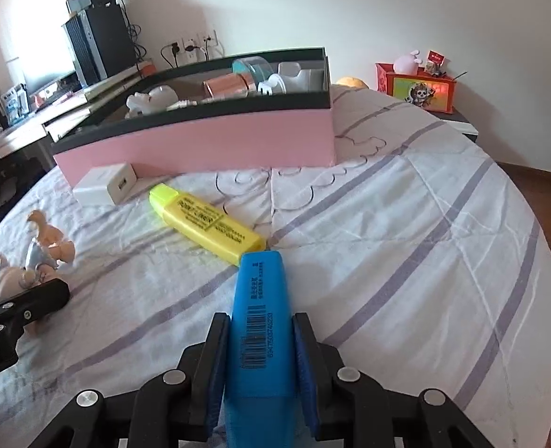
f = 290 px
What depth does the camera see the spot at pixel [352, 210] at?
6.8 inches.
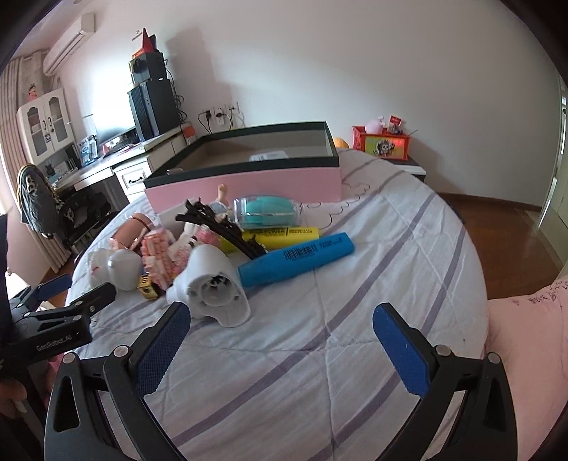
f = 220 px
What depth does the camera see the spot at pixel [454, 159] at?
47.6 inches.
